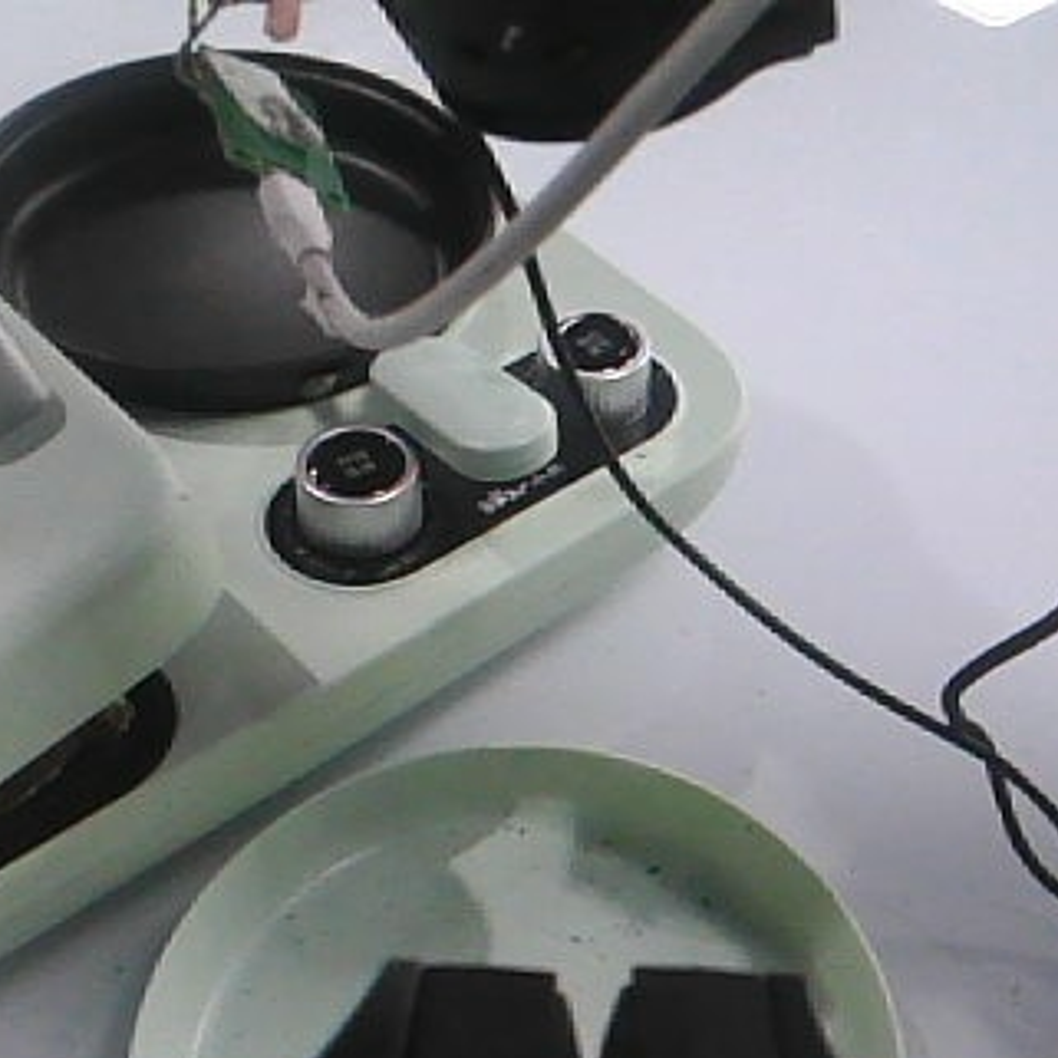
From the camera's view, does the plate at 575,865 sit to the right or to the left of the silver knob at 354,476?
right
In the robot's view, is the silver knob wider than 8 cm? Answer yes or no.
no
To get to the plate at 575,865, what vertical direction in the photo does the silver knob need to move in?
down
